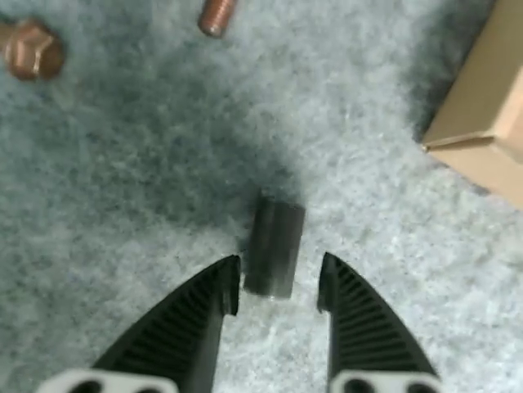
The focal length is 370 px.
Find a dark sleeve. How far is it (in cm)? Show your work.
Location: (274, 244)
Opposite edges: (264, 295), (281, 202)
Apparent size = √((281 − 264)² + (295 − 202)²) = 95 px
True size ≈ 3.3 cm
Distance from the camera = focal length × true size ÷ apparent size = 370 × 3.3 ÷ 95 = 12.9 cm
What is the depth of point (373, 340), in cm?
8.6
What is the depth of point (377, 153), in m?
0.15
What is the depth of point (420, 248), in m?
0.15
